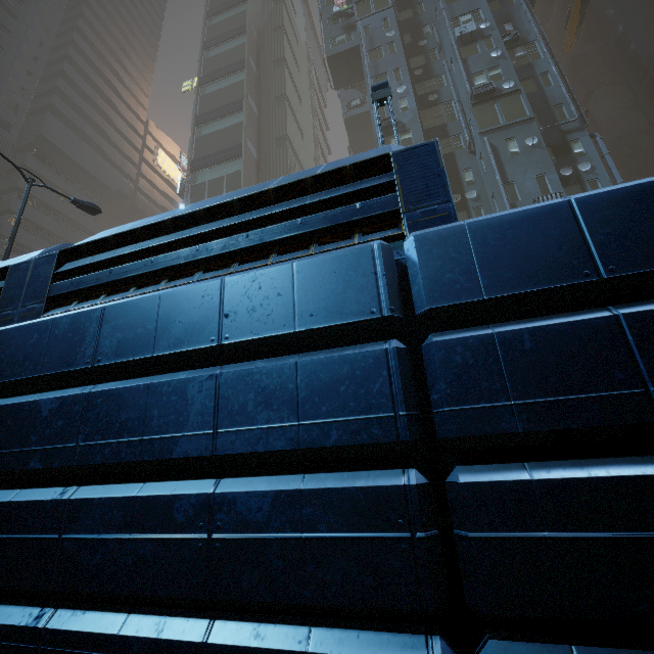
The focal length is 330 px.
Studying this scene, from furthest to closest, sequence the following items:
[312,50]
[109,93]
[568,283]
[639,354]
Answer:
1. [312,50]
2. [109,93]
3. [568,283]
4. [639,354]

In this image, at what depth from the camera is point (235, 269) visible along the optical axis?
3809 millimetres

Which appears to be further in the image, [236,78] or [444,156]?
[236,78]

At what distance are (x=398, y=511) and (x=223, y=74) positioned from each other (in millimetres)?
43890

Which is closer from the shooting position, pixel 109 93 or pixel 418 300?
pixel 418 300

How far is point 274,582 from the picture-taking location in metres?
2.22

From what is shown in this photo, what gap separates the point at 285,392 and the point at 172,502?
1.26 metres

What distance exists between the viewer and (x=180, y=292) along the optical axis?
3.33 metres

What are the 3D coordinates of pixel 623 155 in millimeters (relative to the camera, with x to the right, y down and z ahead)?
(26738, -15417, 29453)

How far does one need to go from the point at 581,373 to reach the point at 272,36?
5124 centimetres

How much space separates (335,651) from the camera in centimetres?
201

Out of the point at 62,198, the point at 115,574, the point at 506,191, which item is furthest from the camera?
the point at 62,198

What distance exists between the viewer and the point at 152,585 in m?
2.46

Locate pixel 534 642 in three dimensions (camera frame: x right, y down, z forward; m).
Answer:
(1.16, 1.76, 1.83)

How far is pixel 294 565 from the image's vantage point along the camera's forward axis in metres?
2.22

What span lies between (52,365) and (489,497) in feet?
14.1

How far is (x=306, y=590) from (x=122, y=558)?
1.56 metres

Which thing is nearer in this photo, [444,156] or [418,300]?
[418,300]

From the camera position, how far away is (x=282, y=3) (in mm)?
40438

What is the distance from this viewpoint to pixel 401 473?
227 cm

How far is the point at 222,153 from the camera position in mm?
30125

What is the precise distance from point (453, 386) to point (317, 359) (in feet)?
3.42

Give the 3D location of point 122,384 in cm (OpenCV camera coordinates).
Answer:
(-201, 57, 321)
